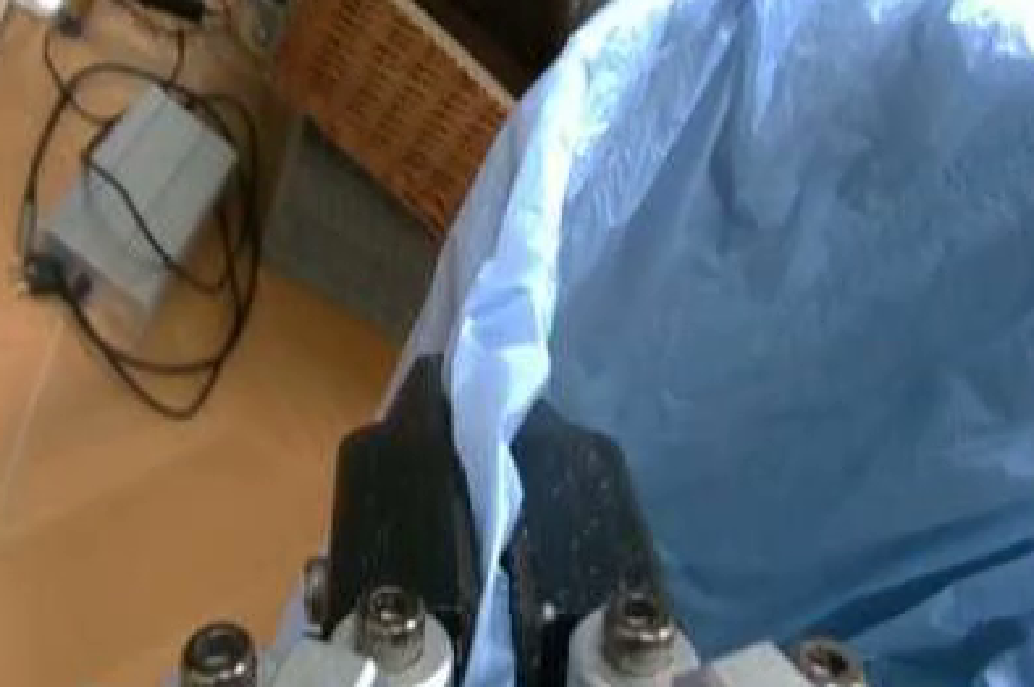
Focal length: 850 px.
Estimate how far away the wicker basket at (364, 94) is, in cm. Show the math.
Actual size: about 18.7 cm
Opposite edges: (326, 133), (436, 24)
Size in the image = sqrt((436 - 326)^2 + (133 - 24)^2) = 155 px
Distance from the camera = focal length * actual size / size in the image = 850 * 18.7 / 155 = 102.5 cm
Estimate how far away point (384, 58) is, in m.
1.015
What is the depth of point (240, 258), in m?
1.118
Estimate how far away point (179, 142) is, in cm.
108.8
